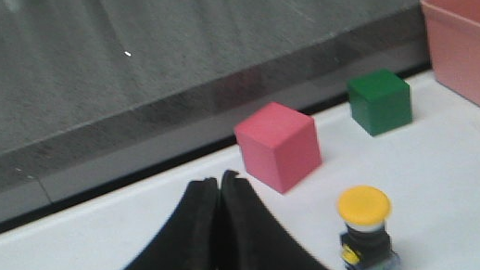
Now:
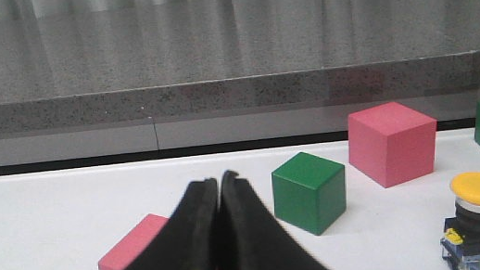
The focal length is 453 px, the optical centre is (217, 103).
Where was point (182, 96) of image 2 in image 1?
[60, 147]
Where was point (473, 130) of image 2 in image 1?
[348, 106]
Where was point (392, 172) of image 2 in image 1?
[285, 178]
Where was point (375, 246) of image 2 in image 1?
hidden
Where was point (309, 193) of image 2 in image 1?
hidden
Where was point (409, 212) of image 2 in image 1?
[307, 216]
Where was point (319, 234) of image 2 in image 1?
hidden
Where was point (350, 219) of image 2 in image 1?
hidden
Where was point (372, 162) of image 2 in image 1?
[265, 171]
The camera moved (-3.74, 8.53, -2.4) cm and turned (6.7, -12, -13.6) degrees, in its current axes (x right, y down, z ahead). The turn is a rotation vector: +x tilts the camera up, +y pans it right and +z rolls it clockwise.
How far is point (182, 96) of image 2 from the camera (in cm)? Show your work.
In image 1: (60, 147)
Lens distortion: small
With the camera's turn undone = (60, 147) rotated by (-6.7, 12, 13.6) degrees = (147, 171)
Disparity in y = 171 - 96 = 75 px
Pixels from centre = 171 - 103 = 68 px
Depth = (focal length * move down - pixels from centre * move ahead) / disparity = (453 * 8.53 - 68 * (-2.4)) / 75 = (3864.09 - (-163.2)) / 75 = 4027.29 / 75 = 53.7 cm
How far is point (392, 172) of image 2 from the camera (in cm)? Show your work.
In image 1: (285, 178)
Lens distortion: small
With the camera's turn undone = (285, 178) rotated by (-6.7, 12, 13.6) degrees = (361, 266)
Disparity in y = 266 - 172 = 94 px
Pixels from centre = 266 - 103 = 163 px
Depth = (focal length * move down - pixels from centre * move ahead) / disparity = (453 * 8.53 - 163 * (-2.4)) / 94 = (3864.09 - (-391.2)) / 94 = 4255.29 / 94 = 45.3 cm
